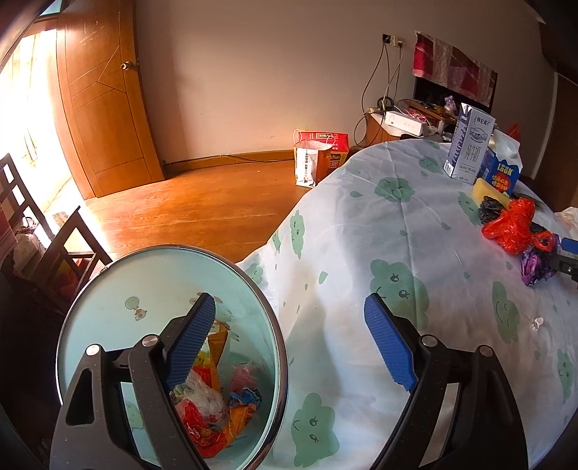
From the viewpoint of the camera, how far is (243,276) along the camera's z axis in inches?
6.75

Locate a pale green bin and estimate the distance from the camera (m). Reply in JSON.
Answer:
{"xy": [108, 289], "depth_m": 0.175}

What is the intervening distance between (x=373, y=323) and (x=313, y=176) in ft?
4.187

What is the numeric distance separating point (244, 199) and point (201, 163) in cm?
60.2

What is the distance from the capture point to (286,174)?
147.7 cm

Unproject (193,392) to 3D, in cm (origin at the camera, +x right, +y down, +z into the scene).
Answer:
(-11.0, 17.8, 19.4)

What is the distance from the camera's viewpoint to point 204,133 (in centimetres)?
142.1

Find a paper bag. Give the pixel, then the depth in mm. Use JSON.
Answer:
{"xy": [318, 155], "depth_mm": 1220}

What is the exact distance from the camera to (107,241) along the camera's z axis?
106.0cm

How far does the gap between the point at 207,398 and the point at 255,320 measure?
127 mm

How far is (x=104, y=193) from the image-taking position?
143.9 cm

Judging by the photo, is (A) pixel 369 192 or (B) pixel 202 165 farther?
(B) pixel 202 165

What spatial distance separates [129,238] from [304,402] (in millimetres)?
1348

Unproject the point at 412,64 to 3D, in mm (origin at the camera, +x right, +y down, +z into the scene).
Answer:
(911, -1282, 1088)

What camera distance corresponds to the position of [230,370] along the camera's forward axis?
25.2 centimetres

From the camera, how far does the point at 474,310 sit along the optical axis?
126mm

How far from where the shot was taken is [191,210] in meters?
1.231

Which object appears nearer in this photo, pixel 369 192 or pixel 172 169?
pixel 369 192
